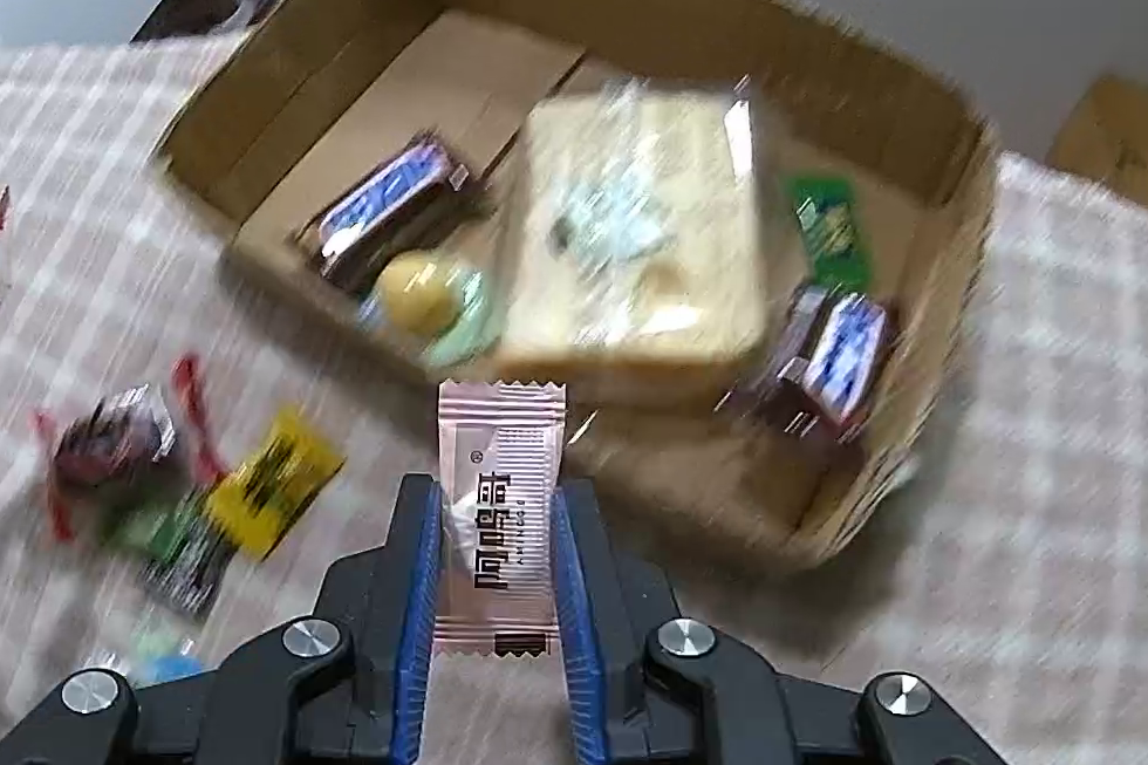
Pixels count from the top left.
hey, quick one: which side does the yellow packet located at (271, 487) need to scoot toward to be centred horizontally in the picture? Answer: right
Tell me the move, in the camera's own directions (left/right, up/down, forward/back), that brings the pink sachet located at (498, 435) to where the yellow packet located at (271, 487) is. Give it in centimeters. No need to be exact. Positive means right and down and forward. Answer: (-7, 4, 11)
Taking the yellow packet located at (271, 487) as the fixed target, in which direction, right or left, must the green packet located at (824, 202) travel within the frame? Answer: left
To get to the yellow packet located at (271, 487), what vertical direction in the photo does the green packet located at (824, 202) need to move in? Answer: down
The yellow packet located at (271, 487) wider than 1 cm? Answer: yes
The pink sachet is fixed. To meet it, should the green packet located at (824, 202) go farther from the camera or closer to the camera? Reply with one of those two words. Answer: closer
